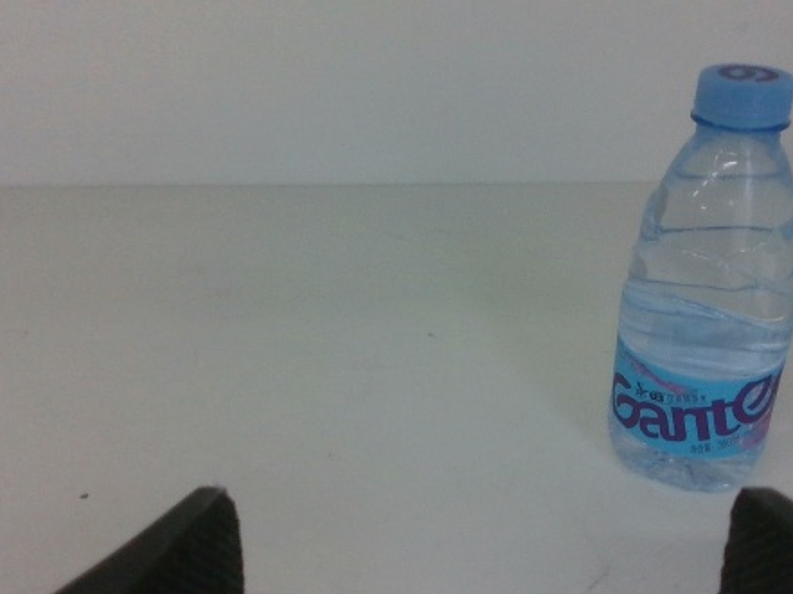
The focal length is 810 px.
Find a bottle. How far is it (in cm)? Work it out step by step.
Pixel: (712, 279)
Opposite edges: (680, 486), (745, 66)
Span in the image = √((745 − 680)² + (486 − 66)²) = 425 px
Real span ≈ 16.7 cm
Depth = focal length × real span ÷ span in the image = 810 × 16.7 ÷ 425 = 31.8 cm
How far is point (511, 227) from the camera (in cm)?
57.3
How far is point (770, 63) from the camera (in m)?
0.592
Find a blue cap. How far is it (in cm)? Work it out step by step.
Pixel: (743, 98)
Opposite edges: (696, 92), (791, 101)
Span in the image = √((791 − 696)² + (101 − 92)²) = 95 px
Real span ≈ 2.9 cm
Depth = focal length × real span ÷ span in the image = 810 × 2.9 ÷ 95 = 24.7 cm
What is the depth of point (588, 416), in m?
0.387
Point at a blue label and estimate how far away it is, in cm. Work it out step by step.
Pixel: (700, 420)
Opposite edges: (613, 391), (768, 418)
Span in the image = √((768 − 613)² + (418 − 391)²) = 157 px
Real span ≈ 6.1 cm
Depth = focal length × real span ÷ span in the image = 810 × 6.1 ÷ 157 = 31.5 cm
